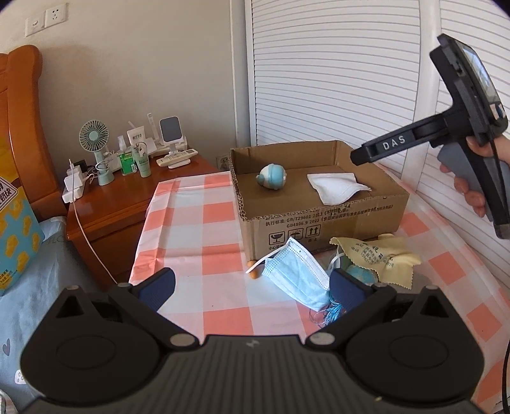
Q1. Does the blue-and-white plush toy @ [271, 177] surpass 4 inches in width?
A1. No

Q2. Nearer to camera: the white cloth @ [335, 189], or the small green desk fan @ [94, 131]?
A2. The white cloth

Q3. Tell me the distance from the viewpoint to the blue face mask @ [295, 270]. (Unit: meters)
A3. Around 0.269 meters

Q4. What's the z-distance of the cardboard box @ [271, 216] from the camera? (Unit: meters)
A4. Around 0.269 meters

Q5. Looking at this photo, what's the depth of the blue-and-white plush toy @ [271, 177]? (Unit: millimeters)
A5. Around 412 millimeters

